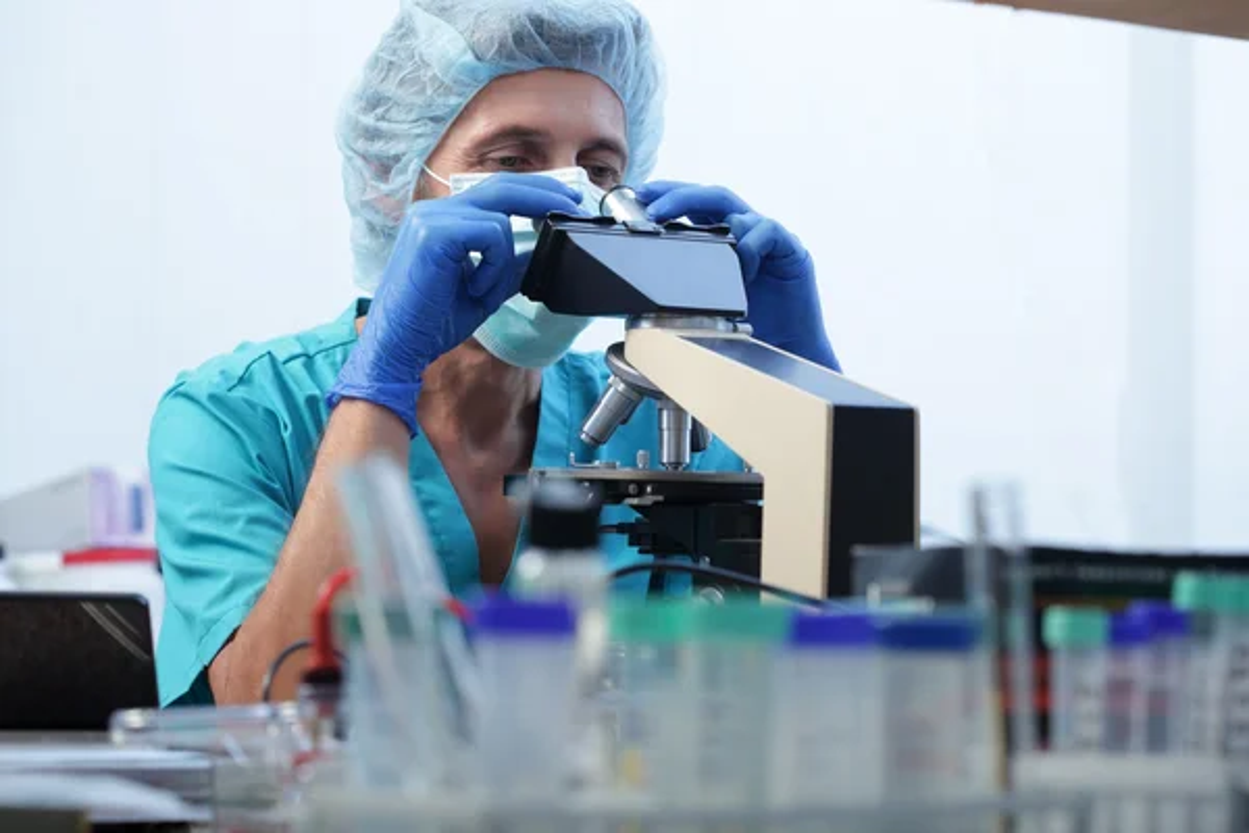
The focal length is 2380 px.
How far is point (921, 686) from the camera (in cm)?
94.6
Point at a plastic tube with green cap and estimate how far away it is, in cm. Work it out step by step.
Position in the image: (731, 696)
Opposite edges: (729, 806), (731, 602)
Size in the image = √((731 − 729)² + (806 − 602)²) = 204 px
True size ≈ 7.9 cm
Distance from the camera = focal length × true size / size in the image = 2380 × 7.9 / 204 = 92.2 cm
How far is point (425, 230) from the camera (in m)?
1.717
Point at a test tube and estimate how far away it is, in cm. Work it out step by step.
Position in the image: (525, 698)
Opposite edges: (525, 600), (525, 802)
Size in the image = 802 − 600 = 202 px
True size ≈ 7.6 cm
Distance from the camera = focal length × true size / size in the image = 2380 × 7.6 / 202 = 89.5 cm
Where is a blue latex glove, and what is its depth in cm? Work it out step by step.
Position in the image: (442, 286)
Opposite edges: (332, 407), (529, 173)
Size in the image = √((529 − 332)² + (407 − 173)²) = 306 px
True size ≈ 22.5 cm
Distance from the camera = focal length × true size / size in the image = 2380 × 22.5 / 306 = 175.0 cm
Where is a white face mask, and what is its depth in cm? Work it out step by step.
Position in the image: (521, 313)
Opposite edges: (529, 367), (536, 171)
Size in the image = √((536 − 529)² + (367 − 171)²) = 196 px
True size ≈ 16.0 cm
Distance from the camera = focal length × true size / size in the image = 2380 × 16.0 / 196 = 194.3 cm
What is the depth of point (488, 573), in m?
1.951
